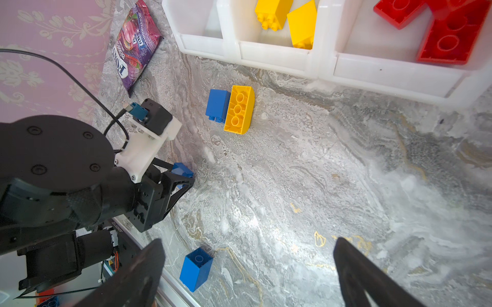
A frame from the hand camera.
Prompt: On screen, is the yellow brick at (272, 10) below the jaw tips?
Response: no

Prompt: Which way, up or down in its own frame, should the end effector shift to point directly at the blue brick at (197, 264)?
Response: down

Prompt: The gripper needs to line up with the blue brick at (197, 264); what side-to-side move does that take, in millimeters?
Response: 76 to the left

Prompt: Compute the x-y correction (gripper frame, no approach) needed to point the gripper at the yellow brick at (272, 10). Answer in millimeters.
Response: 31 to the right / 139 up

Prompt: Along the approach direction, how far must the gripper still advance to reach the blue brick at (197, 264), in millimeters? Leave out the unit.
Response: 101

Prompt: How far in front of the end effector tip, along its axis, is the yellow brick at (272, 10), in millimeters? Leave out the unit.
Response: 208

